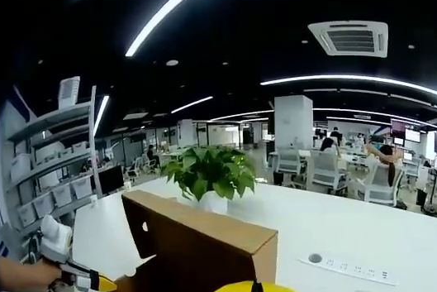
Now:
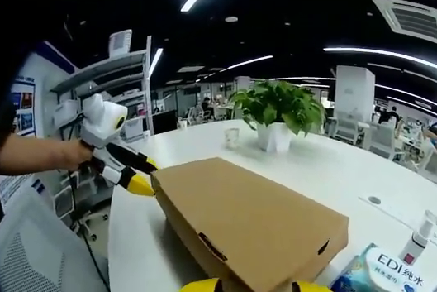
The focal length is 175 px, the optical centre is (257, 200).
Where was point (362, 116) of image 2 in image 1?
[302, 144]
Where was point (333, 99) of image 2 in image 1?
[273, 132]
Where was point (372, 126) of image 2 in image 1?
[313, 153]
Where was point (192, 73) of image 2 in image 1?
[136, 120]
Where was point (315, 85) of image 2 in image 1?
[256, 119]
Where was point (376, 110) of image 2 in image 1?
[316, 133]
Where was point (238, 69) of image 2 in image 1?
[180, 113]
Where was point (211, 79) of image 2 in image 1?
[155, 125]
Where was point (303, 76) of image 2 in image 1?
[243, 112]
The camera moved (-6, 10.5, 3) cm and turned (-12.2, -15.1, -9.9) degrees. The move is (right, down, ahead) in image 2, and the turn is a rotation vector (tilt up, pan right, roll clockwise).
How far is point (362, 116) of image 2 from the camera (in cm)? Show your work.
In image 1: (302, 144)
Lens distortion: too large to triangulate
Depth by eye ~ 406.1 cm
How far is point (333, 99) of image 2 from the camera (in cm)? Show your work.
In image 1: (273, 132)
Lens distortion: too large to triangulate
Depth by eye ~ 474.4 cm
